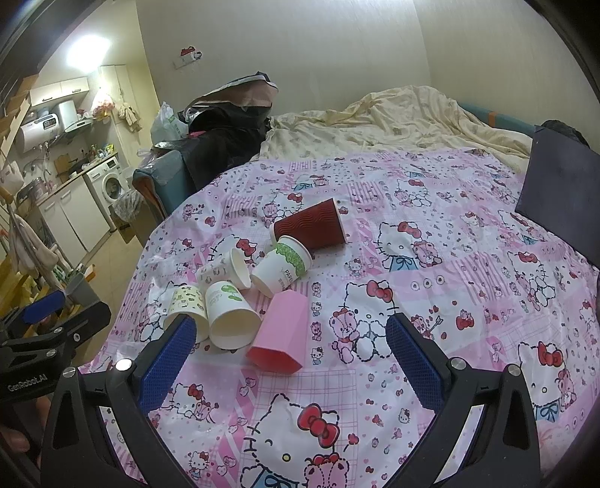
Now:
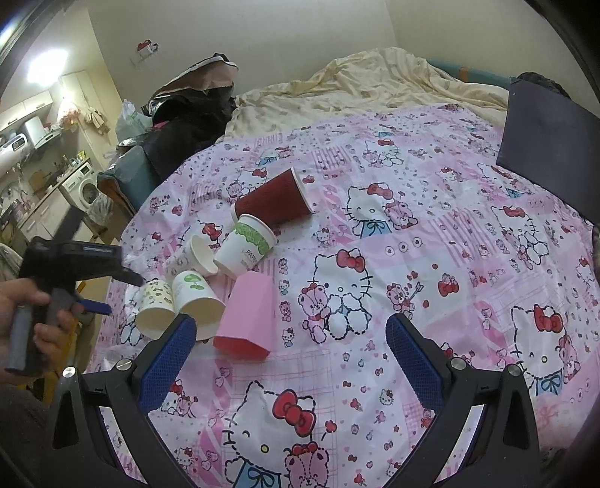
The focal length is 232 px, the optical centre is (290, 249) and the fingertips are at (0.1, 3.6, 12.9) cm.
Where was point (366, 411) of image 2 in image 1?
[386, 427]
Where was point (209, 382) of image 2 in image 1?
[232, 390]
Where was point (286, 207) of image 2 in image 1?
[323, 234]
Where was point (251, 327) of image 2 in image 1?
[288, 342]
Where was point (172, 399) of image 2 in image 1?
[190, 403]
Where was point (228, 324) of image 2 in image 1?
[265, 337]
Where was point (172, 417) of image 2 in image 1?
[188, 421]
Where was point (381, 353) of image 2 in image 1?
[402, 376]
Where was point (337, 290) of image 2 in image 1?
[366, 317]
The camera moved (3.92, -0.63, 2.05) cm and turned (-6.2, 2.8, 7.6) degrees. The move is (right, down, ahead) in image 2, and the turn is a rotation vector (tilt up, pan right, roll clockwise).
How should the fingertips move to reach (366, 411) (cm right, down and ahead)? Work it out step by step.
In image 1: (386, 427)
Lens distortion: too large to triangulate
Estimated depth ≈ 17.4 cm
Right of the camera ≈ 7.3 cm
Down from the camera ≈ 15.5 cm
From the fingertips = (right, down, depth) - fingertips = (7.3, 15.5, 17.4) - (0.1, 3.6, 12.9) = (7.2, 11.9, 4.5) cm
Between the fingers? no
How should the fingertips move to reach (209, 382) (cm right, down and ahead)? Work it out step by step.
In image 1: (232, 390)
Lens distortion: too large to triangulate
Estimated depth ≈ 24.3 cm
Right of the camera ≈ -10.2 cm
Down from the camera ≈ 16.6 cm
From the fingertips = (right, down, depth) - fingertips = (-10.2, 16.6, 24.3) - (0.1, 3.6, 12.9) = (-10.3, 13.0, 11.4) cm
Between the fingers? no
